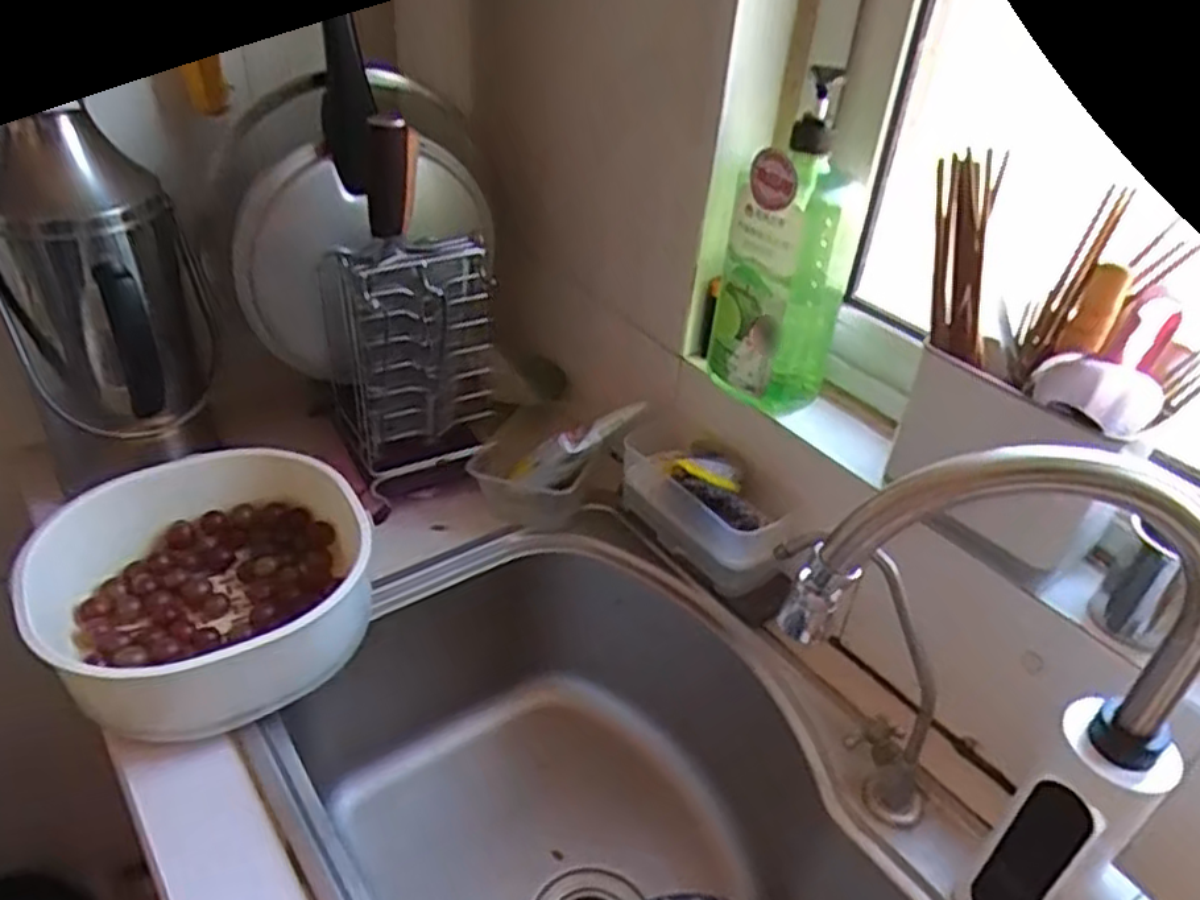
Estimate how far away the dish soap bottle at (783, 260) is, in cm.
72.8
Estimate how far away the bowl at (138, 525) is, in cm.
70.5
